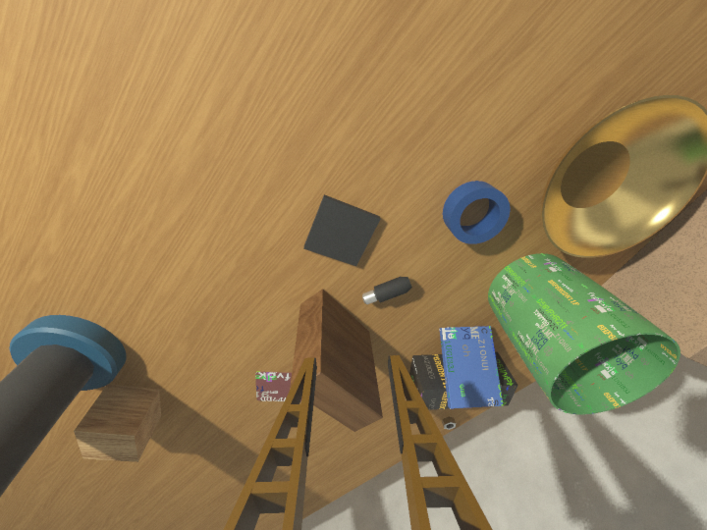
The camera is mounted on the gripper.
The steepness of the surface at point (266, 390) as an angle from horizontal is 0 degrees.
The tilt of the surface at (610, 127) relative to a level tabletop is 37 degrees.
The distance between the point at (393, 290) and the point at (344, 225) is 7.7 cm.
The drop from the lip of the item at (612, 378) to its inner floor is 10.4 cm.
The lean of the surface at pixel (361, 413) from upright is 90 degrees.
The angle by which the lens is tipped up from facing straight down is 32 degrees.
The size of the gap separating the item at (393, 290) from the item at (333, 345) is 2.4 cm.
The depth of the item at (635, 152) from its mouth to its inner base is 3.0 cm.
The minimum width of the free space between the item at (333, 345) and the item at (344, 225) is 3.8 cm.
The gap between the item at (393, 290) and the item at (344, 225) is 2.9 cm.
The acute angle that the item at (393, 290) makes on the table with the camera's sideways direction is 23 degrees.
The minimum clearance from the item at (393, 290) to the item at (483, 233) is 5.6 cm.
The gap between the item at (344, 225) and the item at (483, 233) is 5.4 cm.
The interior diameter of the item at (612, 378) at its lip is 8.6 cm.
